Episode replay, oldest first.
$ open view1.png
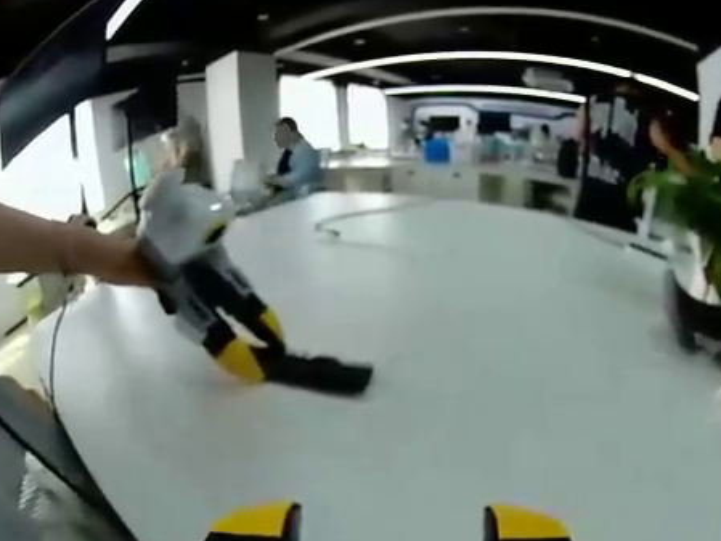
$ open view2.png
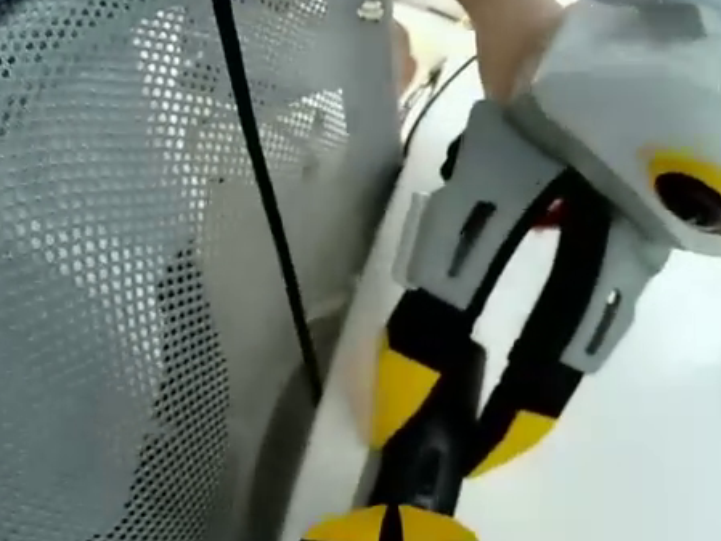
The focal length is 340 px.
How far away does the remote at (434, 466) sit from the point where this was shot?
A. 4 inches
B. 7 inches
A.

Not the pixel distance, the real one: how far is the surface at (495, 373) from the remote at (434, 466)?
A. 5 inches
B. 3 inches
B.

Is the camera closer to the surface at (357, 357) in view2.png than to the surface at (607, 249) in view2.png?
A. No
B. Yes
A.

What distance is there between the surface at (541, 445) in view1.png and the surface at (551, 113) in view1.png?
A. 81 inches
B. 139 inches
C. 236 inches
C.

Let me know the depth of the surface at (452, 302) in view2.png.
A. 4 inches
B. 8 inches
A.

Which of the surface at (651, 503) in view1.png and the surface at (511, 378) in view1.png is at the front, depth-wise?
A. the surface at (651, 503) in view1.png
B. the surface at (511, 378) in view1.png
A.

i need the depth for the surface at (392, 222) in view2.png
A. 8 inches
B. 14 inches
A.

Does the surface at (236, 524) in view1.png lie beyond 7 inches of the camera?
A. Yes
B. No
B.

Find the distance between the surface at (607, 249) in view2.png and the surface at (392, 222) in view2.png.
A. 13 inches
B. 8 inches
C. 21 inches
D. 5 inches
D.

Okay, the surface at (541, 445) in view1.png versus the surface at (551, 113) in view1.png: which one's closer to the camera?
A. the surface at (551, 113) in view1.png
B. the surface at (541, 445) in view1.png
B.

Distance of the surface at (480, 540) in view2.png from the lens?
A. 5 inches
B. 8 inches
A.

